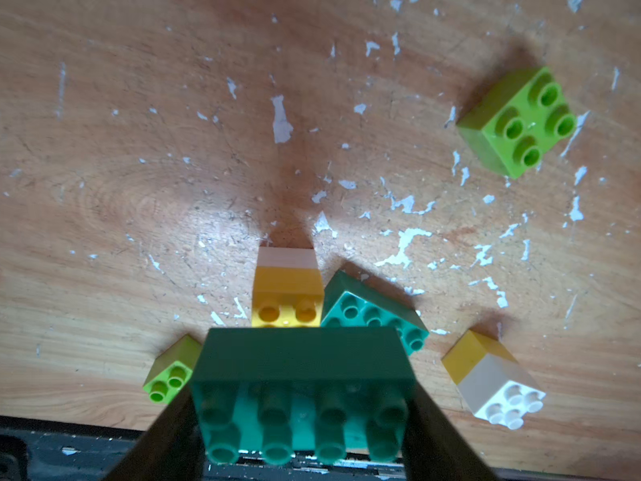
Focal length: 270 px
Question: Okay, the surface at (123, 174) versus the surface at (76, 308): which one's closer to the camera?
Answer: The surface at (123, 174)

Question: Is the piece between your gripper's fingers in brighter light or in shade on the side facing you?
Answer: In shade

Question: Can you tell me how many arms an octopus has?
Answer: An octopus has eight arms.

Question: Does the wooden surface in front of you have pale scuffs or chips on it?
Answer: Yes, many

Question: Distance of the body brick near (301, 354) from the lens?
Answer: 78 millimetres

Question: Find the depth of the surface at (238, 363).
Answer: 74 millimetres

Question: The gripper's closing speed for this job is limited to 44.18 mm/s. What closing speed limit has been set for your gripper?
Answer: Your gripper's closing speed is limited to 44.18 mm/s.

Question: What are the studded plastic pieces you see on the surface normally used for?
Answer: Building toy structures

